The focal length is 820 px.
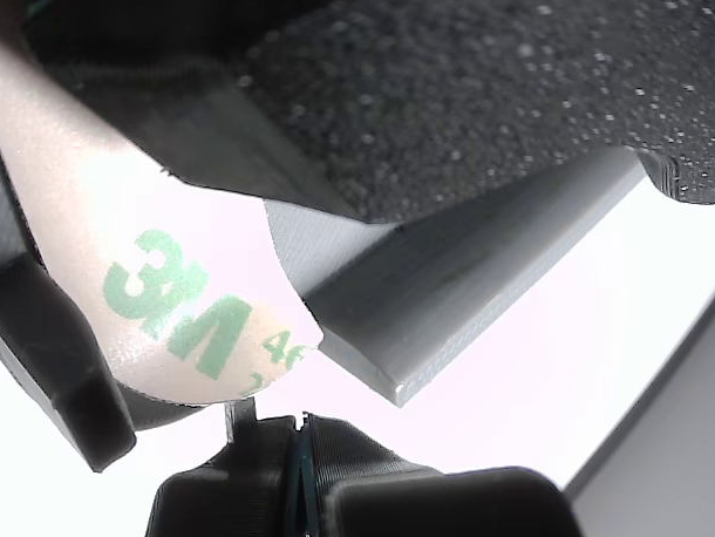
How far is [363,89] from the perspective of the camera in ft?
0.184

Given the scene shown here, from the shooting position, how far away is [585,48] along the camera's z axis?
5.8 centimetres

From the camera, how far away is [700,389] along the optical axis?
2.402 ft

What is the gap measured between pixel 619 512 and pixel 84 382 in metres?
0.687

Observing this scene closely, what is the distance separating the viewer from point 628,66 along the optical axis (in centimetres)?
6.1

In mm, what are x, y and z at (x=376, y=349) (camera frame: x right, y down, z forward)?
(3, 12, 120)

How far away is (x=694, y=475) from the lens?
678 mm

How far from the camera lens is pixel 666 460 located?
2.275ft

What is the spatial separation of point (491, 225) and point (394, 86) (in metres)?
0.085

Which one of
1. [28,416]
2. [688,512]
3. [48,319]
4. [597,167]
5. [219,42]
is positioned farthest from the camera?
[688,512]

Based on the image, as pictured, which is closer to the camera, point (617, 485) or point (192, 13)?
point (192, 13)

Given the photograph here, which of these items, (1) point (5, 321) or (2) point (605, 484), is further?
(2) point (605, 484)

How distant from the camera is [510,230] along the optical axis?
0.138m

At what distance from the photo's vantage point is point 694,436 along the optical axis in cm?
70.3

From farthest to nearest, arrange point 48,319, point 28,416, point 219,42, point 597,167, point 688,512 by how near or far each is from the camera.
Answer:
point 688,512 > point 597,167 > point 28,416 > point 48,319 > point 219,42

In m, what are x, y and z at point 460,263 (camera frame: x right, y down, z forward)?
(0.017, -0.001, 0.133)

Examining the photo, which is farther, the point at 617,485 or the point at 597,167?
the point at 617,485

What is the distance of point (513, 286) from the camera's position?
0.133m

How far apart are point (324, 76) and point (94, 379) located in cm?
3.7

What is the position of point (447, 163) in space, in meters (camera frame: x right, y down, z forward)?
(0.008, -0.009, 0.068)

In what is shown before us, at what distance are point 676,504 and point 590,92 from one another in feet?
2.296

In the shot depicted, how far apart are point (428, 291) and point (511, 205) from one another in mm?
26
